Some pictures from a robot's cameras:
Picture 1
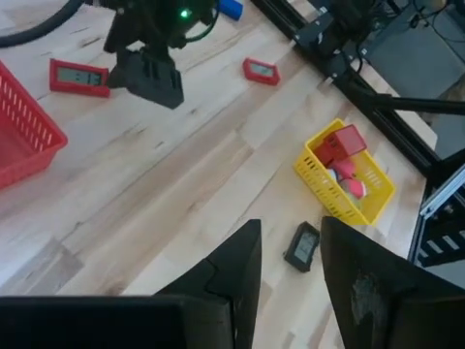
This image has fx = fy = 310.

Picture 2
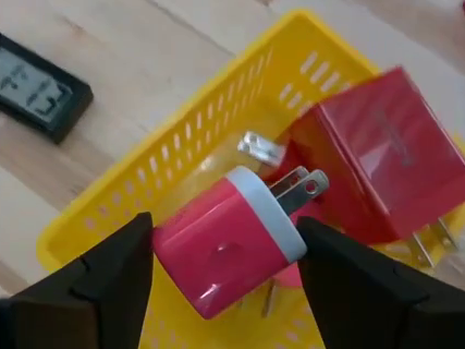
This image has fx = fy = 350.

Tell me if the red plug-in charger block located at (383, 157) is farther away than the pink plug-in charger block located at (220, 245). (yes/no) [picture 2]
yes
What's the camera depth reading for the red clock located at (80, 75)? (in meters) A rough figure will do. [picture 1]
The camera is 0.39 metres from the red clock located at (80, 75).
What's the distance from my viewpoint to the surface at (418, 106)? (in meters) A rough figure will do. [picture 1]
0.58 metres or so.
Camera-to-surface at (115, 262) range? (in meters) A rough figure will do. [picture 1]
Looks like 0.33 metres.
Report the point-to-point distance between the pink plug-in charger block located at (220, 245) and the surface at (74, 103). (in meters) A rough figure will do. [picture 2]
It's about 0.13 metres.
